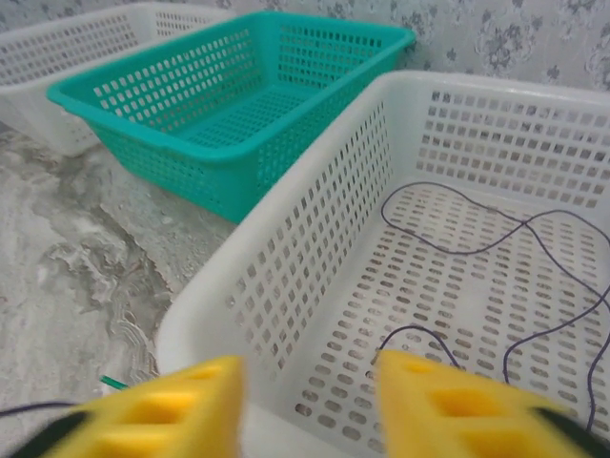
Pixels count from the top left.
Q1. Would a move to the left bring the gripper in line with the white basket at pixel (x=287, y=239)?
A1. yes

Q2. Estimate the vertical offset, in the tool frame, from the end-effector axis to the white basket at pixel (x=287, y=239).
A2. 0.029 metres down

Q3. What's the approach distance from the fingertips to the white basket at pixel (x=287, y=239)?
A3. 0.130 metres

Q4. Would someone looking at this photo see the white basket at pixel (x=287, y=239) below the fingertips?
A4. no

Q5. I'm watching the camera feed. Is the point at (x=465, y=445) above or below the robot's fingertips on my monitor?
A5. below

